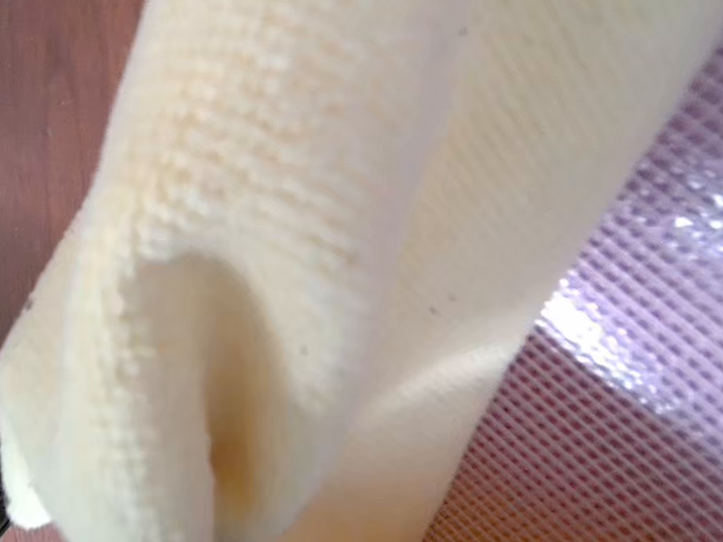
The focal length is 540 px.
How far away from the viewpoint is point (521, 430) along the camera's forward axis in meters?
0.143

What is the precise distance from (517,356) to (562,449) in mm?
23

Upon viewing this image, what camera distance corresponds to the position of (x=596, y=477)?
0.472 feet

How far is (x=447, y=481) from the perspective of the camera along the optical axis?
0.492 ft

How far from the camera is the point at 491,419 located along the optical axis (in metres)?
0.144

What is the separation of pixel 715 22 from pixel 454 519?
0.116 m

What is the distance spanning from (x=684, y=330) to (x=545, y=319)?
0.022 meters

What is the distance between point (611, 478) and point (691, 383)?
27 mm

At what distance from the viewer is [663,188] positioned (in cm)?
11.7

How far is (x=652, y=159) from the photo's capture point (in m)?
0.115

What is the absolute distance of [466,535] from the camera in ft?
0.522

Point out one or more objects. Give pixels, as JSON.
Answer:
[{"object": "cloth", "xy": [323, 86]}]

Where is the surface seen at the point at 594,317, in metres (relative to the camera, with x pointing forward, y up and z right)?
(0.129, -0.008, 0.043)

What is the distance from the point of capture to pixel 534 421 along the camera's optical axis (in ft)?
0.463

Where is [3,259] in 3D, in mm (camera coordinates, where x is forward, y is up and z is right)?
(162, 3, -123)

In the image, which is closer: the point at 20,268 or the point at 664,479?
the point at 664,479

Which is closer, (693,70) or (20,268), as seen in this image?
(693,70)

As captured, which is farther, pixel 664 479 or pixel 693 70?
pixel 664 479
